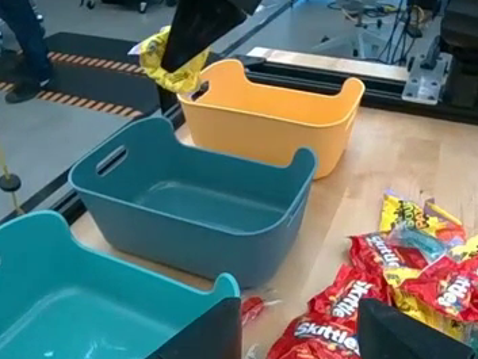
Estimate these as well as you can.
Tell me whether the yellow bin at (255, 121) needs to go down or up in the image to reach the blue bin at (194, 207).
down
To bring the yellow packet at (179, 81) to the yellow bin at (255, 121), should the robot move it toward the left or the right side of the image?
right
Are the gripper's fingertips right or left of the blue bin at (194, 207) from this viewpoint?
right
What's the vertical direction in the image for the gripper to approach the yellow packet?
up
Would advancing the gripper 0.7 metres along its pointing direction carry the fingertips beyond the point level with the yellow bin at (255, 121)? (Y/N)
Y
